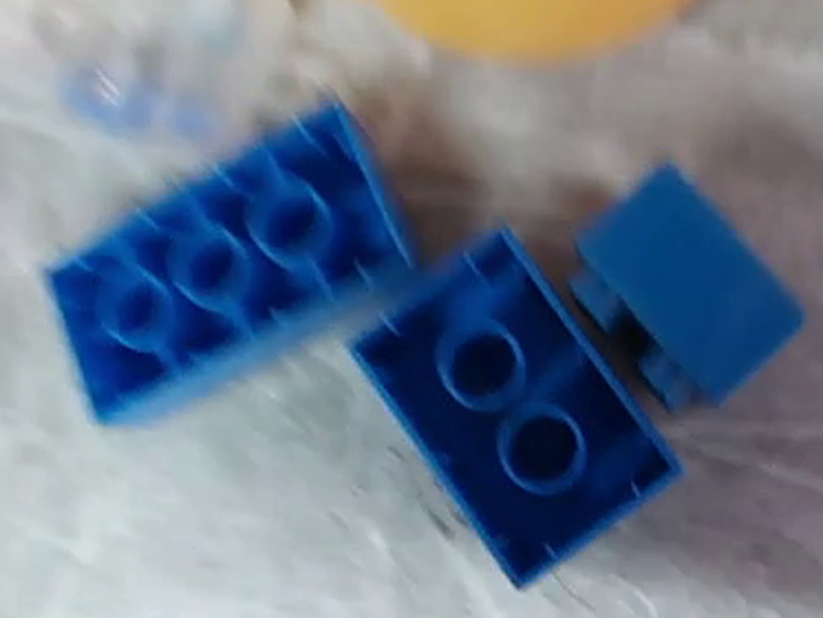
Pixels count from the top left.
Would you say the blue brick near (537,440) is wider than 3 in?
No

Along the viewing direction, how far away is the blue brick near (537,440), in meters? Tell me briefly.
Relative to the camera, the blue brick near (537,440) sits at a depth of 0.145 m.

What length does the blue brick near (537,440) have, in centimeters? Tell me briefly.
In real life, the blue brick near (537,440) is about 4.7 cm long.

